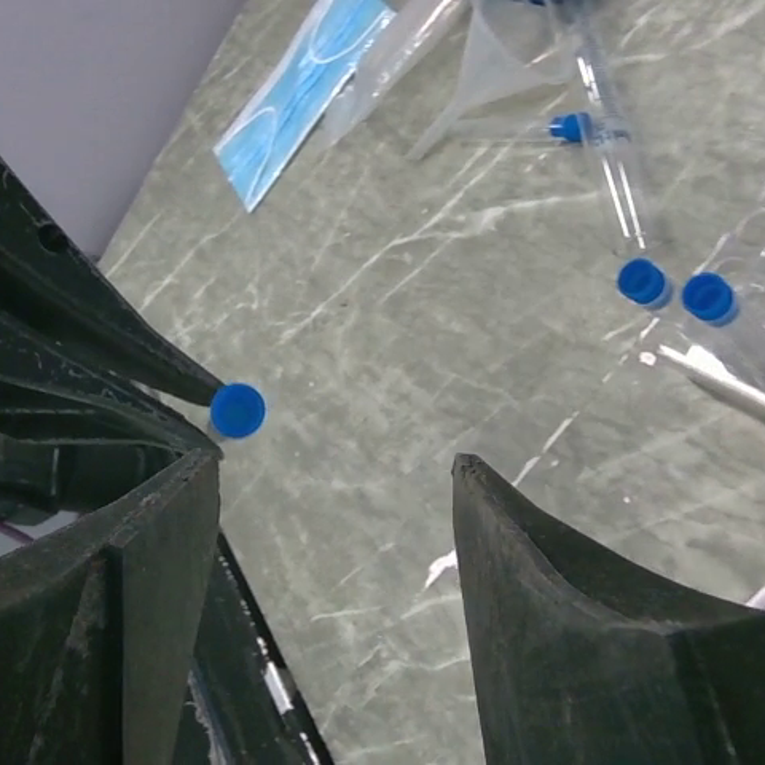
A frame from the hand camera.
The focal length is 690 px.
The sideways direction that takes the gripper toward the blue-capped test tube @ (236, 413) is left.
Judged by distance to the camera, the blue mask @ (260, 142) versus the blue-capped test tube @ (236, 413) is farther.
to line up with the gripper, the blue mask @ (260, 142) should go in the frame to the right.
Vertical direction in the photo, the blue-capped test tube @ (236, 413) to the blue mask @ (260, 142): up.
